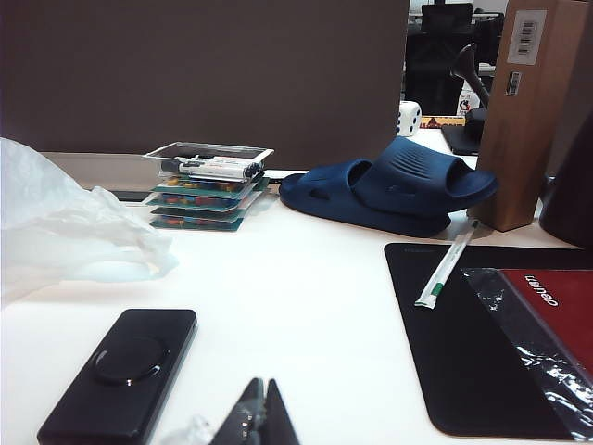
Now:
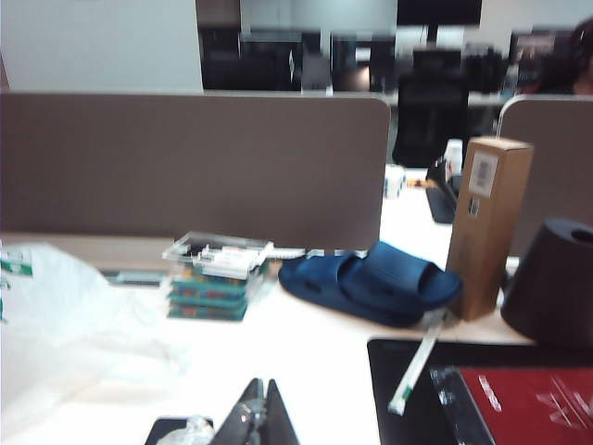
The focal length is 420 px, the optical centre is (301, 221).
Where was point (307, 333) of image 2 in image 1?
[312, 240]
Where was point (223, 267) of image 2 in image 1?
[215, 170]
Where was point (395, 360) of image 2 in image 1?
[420, 262]
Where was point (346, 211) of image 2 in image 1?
[357, 121]
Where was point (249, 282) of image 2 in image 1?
[245, 191]
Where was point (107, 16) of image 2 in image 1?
out of view
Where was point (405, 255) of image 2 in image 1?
[428, 150]
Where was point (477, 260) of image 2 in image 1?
[517, 151]
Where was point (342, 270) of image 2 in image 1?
[353, 174]
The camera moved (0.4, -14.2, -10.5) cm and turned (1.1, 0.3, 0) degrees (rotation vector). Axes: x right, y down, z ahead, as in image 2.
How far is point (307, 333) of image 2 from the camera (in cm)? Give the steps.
Same point in image 1: (312, 240)
Lens distortion: small
Without the rotation = (312, 240) rotated by (-1.1, -0.3, 0) degrees = (310, 248)
Shift in y = 248 - 333 = -85 px
Pixels from centre = 248 - 221 = 27 px
Depth = (focal length * move down - pixels from centre * move ahead) / shift = (420 * (-14.2) - 27 * (-10.5)) / (-85) = (-5964 - (-283.5)) / (-85) = -5680.5 / (-85) = 66.8 cm
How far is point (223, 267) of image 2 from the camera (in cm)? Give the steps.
Same point in image 1: (215, 170)
Lens distortion: small
Without the rotation = (215, 170) rotated by (-1.1, -0.3, 0) degrees = (213, 178)
Shift in y = 178 - 267 = -89 px
Pixels from centre = 178 - 221 = -43 px
Depth = (focal length * move down - pixels from centre * move ahead) / shift = (420 * (-14.2) - (-43) * (-10.5)) / (-89) = (-5964 - 451.5) / (-89) = -6415.5 / (-89) = 72.1 cm
